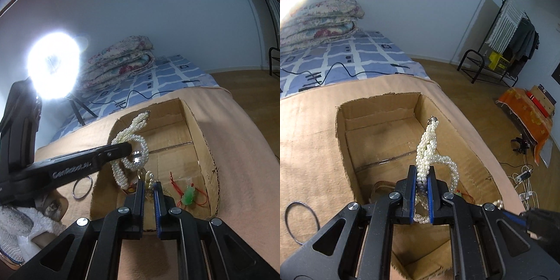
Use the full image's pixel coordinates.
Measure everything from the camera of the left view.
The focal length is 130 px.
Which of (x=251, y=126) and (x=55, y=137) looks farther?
(x=55, y=137)

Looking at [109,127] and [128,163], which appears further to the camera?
[109,127]

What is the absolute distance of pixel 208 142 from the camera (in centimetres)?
24.4

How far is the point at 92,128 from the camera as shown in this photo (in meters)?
0.506

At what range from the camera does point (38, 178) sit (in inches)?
2.69

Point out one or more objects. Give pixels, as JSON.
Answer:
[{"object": "cream bead bracelet", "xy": [149, 179]}]

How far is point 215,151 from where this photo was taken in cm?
22.3

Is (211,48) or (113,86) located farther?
(211,48)

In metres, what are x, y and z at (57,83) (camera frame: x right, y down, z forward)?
(-0.369, -0.256, 0.472)

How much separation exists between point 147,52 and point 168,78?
1.339 feet

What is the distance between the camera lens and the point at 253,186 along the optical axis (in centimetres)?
14.4

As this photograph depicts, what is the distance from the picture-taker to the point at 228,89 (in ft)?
3.067

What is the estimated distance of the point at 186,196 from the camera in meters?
0.174

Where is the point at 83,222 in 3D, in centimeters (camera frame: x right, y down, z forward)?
(-3.3, 4.6, 6.0)

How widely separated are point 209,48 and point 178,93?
127.2 centimetres

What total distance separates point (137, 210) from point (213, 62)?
66.99 inches

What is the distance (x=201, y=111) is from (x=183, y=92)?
0.132 m

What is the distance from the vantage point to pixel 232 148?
21.1cm
